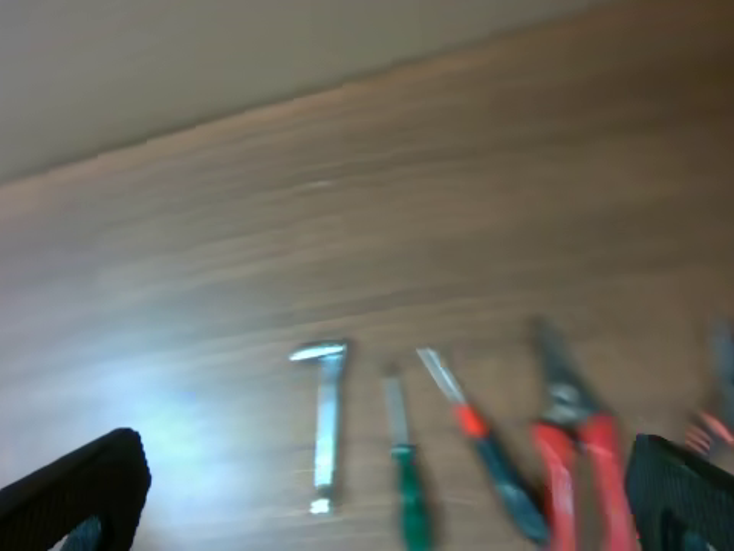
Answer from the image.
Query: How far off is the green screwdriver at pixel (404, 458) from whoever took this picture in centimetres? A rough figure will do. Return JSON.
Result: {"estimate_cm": 35}
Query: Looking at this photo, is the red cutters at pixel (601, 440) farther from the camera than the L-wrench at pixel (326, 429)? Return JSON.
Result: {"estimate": false}
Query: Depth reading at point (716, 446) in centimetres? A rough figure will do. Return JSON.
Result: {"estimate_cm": 31}
